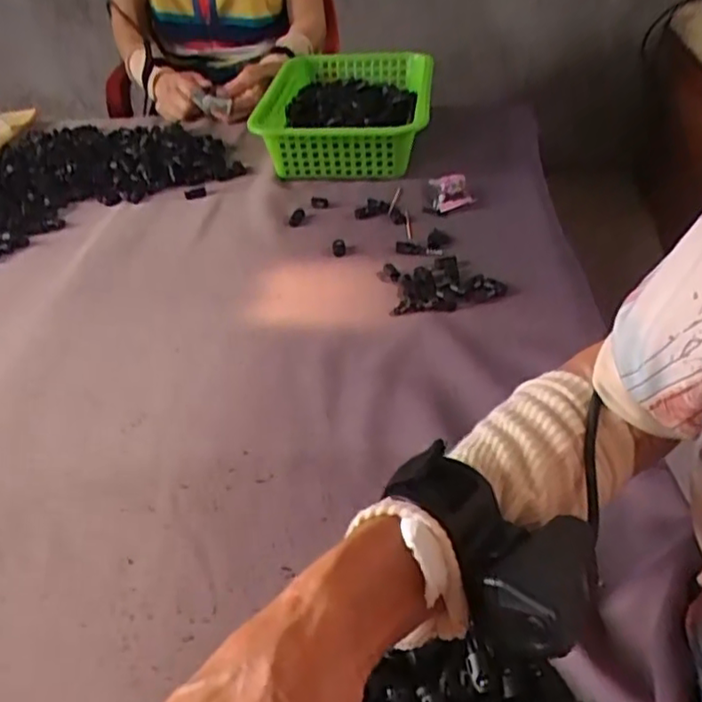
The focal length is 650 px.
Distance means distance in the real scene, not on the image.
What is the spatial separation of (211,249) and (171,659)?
1.525 ft

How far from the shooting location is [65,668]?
378 millimetres

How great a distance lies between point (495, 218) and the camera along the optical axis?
0.731m

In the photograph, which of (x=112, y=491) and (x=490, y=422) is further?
(x=112, y=491)

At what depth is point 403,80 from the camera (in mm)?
991

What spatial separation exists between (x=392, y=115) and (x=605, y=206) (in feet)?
2.921

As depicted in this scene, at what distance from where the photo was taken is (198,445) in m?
0.503

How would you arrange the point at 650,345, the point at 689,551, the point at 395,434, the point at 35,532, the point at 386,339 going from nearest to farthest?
1. the point at 650,345
2. the point at 689,551
3. the point at 35,532
4. the point at 395,434
5. the point at 386,339

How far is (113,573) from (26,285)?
14.51 inches

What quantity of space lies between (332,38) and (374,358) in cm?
92.5

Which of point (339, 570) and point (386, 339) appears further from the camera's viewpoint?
point (386, 339)

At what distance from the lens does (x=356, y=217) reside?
764 mm

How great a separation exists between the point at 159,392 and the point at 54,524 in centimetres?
13.4

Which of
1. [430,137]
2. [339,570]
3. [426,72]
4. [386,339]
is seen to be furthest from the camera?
[430,137]

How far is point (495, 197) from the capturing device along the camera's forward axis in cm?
76.7

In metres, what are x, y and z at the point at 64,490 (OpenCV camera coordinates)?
(-0.210, 0.103, 0.476)

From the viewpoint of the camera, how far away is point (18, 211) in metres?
0.783

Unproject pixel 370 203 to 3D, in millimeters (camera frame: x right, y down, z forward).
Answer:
(24, -176, 779)

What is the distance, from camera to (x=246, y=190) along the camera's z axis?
0.849 metres

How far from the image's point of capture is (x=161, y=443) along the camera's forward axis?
19.88 inches

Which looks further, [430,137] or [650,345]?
[430,137]

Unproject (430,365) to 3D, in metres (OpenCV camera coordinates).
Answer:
(0.068, 0.013, 0.555)

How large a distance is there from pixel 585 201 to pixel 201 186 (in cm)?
104.5
